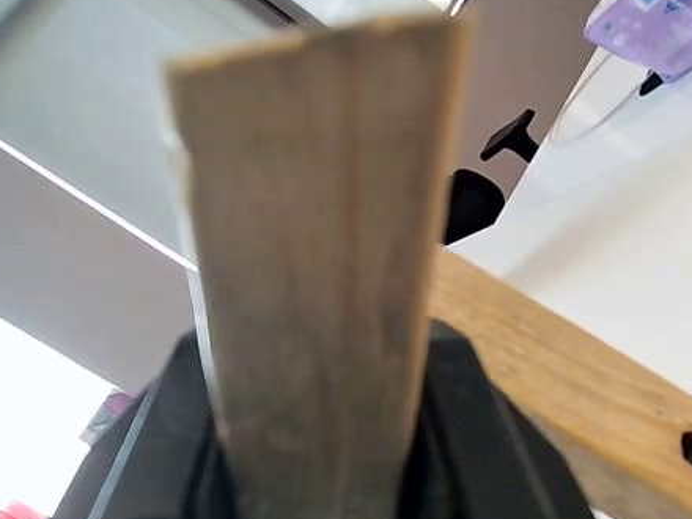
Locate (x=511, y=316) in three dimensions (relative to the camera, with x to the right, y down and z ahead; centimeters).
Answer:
(3.8, 1.4, 11.4)

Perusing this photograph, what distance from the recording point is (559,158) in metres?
0.73

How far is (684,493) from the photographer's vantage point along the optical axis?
0.323ft

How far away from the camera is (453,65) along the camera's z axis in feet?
0.16

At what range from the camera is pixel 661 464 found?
101 millimetres

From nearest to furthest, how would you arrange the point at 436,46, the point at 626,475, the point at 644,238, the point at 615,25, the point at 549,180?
1. the point at 436,46
2. the point at 626,475
3. the point at 644,238
4. the point at 615,25
5. the point at 549,180

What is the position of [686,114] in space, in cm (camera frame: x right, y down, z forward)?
(32.7, -13.9, 50.2)

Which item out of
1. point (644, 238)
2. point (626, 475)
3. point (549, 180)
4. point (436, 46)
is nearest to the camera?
point (436, 46)

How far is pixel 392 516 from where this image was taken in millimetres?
65

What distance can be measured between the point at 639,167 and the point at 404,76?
0.55 metres

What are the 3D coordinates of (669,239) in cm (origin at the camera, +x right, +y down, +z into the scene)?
(25.4, -1.4, 40.2)

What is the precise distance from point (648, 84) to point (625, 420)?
638 mm

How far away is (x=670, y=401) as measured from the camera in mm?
113

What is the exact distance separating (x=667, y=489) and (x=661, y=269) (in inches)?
13.35

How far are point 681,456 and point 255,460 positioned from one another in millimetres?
96

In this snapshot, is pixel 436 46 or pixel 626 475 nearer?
pixel 436 46

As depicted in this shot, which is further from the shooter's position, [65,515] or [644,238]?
[644,238]

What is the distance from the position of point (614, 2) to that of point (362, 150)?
60.2cm

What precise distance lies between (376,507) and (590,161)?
654mm

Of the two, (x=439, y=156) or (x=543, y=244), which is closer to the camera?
(x=439, y=156)

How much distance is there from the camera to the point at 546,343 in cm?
11.2

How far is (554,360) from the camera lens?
0.360ft

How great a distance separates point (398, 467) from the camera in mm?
62
